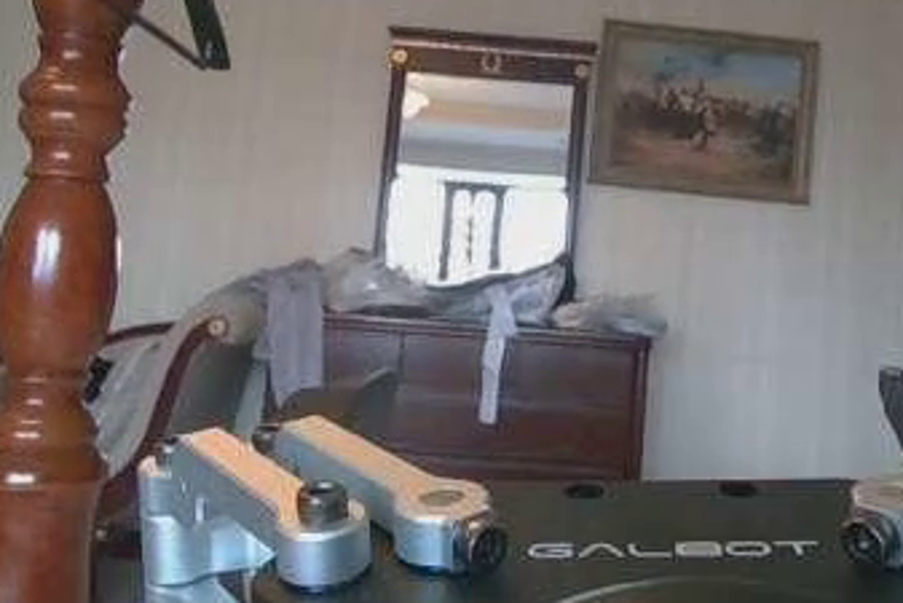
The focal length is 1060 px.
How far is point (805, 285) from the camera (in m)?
3.859
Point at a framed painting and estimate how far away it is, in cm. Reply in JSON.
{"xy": [706, 113], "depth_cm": 392.2}
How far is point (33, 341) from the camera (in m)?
0.720
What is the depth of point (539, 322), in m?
3.346
